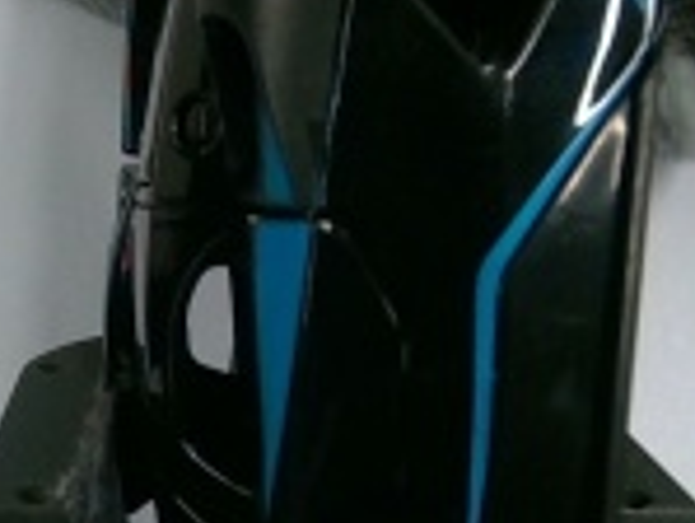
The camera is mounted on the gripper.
the spot at 2,81 vs the spot at 501,455 closest: the spot at 501,455
farther from camera (the spot at 604,137 vs the spot at 100,21): the spot at 100,21
direct distance the spot at 501,455–the spot at 2,81: 133 millimeters
the spot at 254,25 distance to camera: 73 millimeters
depth to the spot at 571,128: 70 millimeters
viewer distance to the spot at 165,305: 83 millimeters
